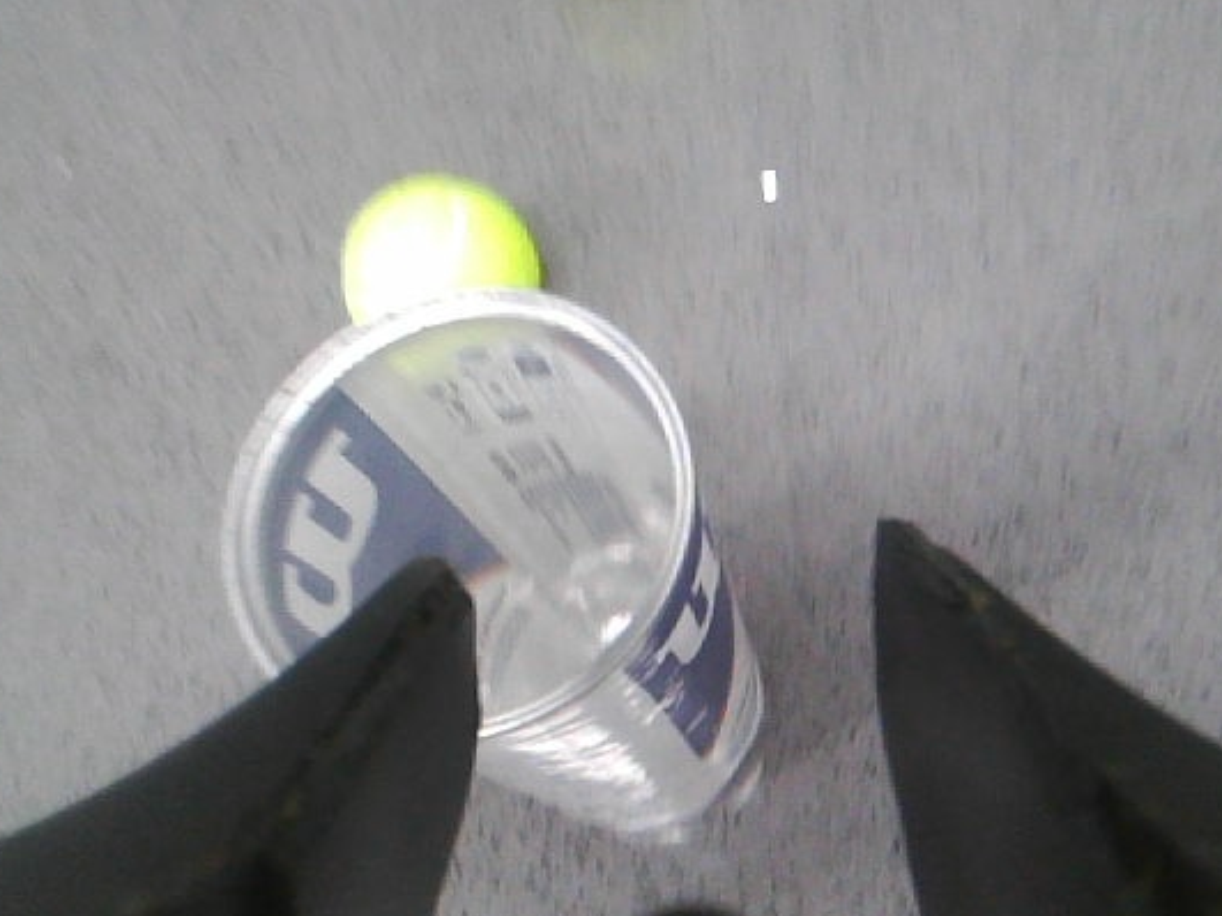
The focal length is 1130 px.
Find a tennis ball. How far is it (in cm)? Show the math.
Pixel: (438, 233)
Endpoints: (340, 258), (521, 222)
Size in pixels = sqrt((521 - 340)**2 + (258 - 222)**2) = 185 px
Actual size ~ 6.2 cm
Depth = focal length * actual size / size in pixels = 1130 * 6.2 / 185 = 37.9 cm
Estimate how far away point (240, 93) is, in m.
0.499
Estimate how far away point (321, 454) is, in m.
0.191
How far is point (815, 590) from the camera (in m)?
0.372
